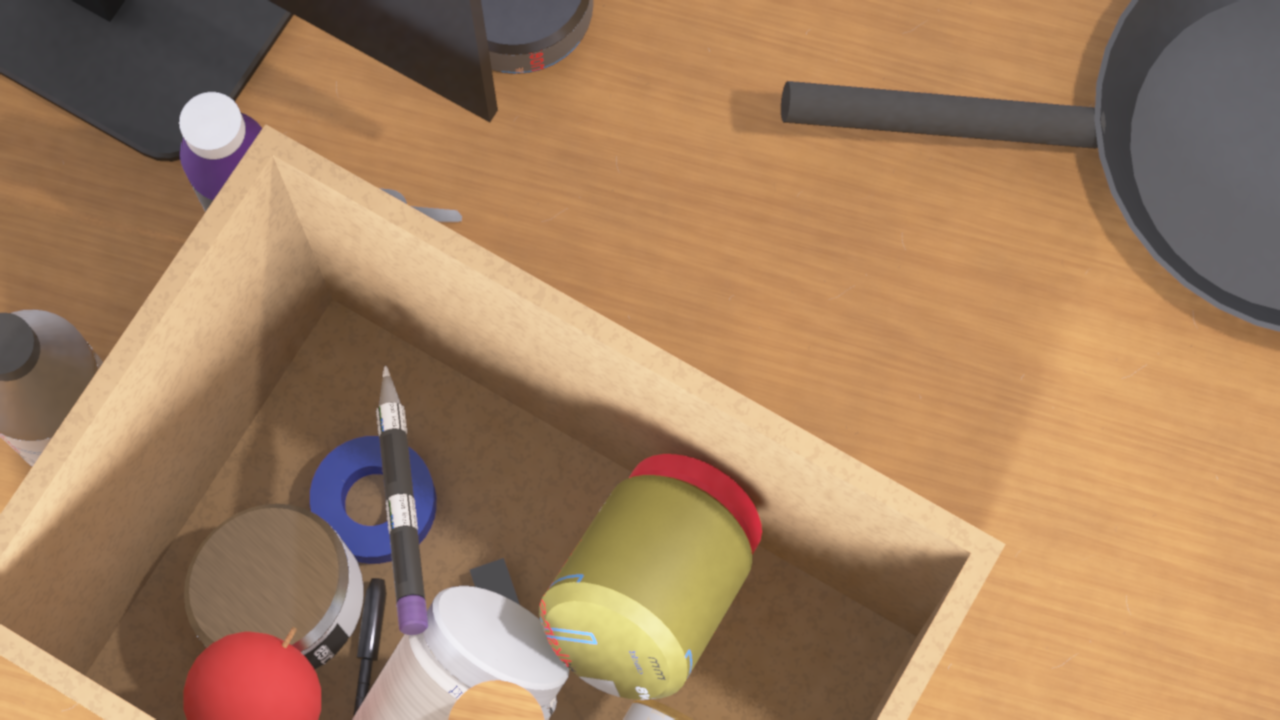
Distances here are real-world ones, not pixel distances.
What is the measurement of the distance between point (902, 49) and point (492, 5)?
0.229 m

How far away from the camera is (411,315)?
1.225 meters

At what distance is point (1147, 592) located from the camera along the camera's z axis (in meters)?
1.255

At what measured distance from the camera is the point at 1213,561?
125.9cm

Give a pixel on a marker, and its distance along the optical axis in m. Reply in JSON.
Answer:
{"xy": [401, 511], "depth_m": 1.133}

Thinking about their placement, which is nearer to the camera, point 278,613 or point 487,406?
point 278,613

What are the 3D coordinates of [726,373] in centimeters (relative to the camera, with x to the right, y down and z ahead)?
(4.6, 0.7, 128.8)

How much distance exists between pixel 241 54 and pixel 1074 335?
480 mm

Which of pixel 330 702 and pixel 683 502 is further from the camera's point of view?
pixel 330 702

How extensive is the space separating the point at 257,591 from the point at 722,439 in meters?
0.258

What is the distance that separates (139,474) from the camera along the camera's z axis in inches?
45.33

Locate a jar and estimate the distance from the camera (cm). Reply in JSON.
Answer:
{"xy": [652, 577], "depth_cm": 108.4}

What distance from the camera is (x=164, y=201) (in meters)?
1.315

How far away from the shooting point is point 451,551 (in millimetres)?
1258

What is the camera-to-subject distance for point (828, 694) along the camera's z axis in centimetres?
123.7

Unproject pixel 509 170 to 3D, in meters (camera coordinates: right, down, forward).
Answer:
(-0.071, -0.104, 1.320)

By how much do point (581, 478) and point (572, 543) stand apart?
3.5 centimetres

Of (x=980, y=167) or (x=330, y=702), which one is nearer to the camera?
(x=330, y=702)

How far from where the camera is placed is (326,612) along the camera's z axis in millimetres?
1182
